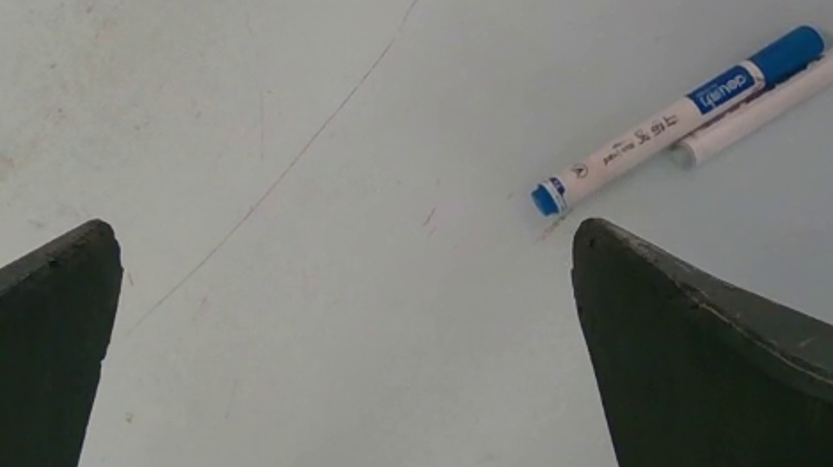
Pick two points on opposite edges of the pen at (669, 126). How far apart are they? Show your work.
Physical span ~ 14.5 cm
Opposite edges: (537, 206), (820, 36)
Span in pixels = sqrt((820 - 537)**2 + (206 - 36)**2) = 330 px
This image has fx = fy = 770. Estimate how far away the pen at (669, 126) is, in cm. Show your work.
Depth = focal length * physical span / span in pixels = 770 * 14.5 / 330 = 33.8 cm
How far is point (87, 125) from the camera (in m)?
0.39
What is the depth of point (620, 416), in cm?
12.5
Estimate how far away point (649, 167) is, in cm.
34.1
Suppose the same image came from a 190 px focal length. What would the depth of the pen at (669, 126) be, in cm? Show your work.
Depth = focal length * physical span / span in pixels = 190 * 14.5 / 330 = 8.3 cm
